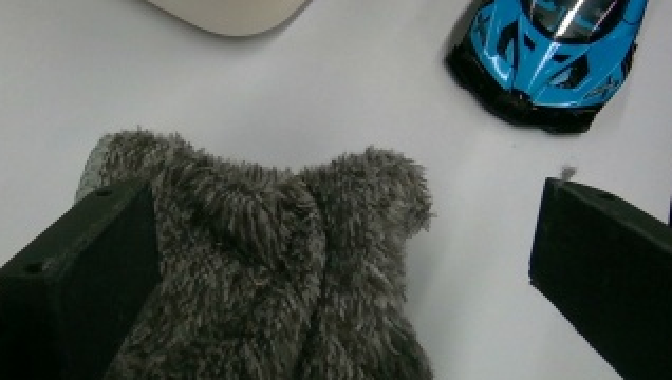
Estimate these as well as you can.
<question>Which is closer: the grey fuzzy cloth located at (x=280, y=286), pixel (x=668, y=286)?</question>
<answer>Pixel (x=668, y=286).</answer>
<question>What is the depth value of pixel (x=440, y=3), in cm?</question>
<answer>22.9 centimetres.</answer>
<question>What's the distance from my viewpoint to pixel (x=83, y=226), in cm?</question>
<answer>7.0 centimetres.</answer>
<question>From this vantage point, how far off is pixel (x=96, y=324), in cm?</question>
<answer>6.9 centimetres.</answer>
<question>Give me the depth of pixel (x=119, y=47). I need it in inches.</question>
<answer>7.5 inches.</answer>
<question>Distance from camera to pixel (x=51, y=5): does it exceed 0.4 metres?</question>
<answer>No.</answer>
